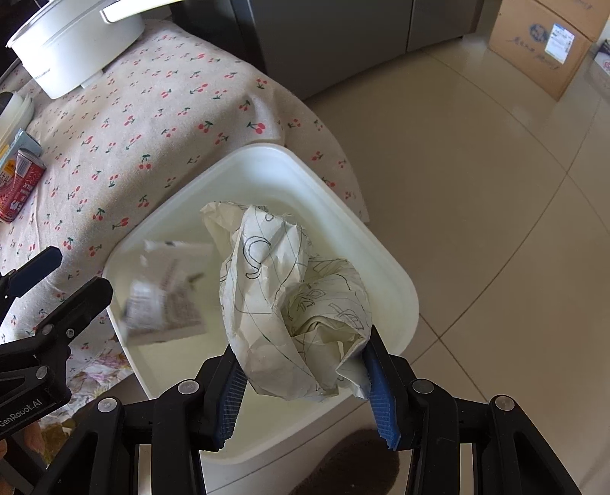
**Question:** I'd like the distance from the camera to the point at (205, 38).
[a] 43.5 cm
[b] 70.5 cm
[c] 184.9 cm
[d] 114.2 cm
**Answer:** [a]

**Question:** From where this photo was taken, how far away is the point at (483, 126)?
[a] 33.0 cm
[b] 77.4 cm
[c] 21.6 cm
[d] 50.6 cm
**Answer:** [d]

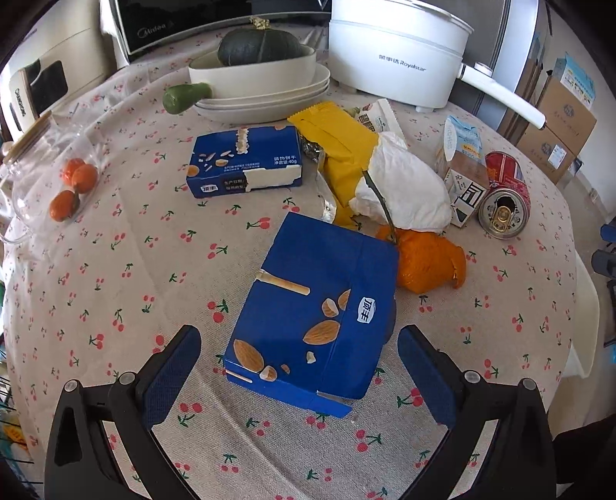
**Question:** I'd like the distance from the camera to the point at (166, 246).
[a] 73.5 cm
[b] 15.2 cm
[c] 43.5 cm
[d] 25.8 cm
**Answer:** [b]

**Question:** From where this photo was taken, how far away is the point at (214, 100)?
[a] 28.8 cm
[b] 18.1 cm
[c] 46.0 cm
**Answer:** [b]

